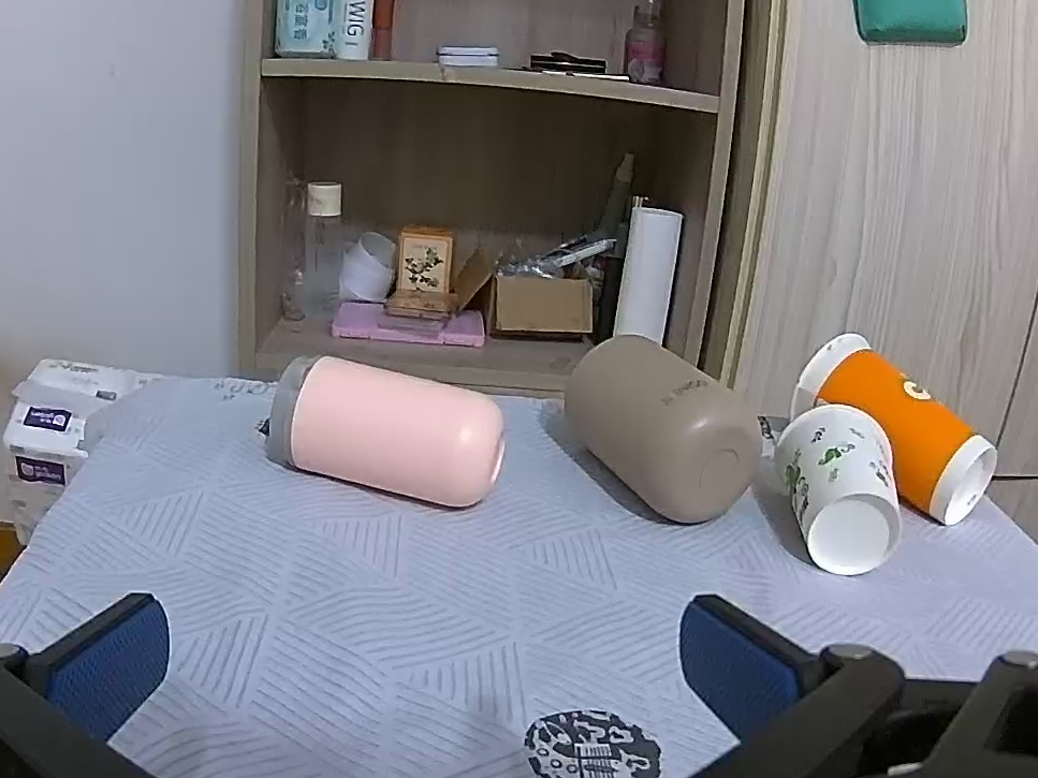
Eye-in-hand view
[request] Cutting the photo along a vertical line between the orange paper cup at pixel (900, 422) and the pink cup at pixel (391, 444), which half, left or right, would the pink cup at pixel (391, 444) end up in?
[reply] left
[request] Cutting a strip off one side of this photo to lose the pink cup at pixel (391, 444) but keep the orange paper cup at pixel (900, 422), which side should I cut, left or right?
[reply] left
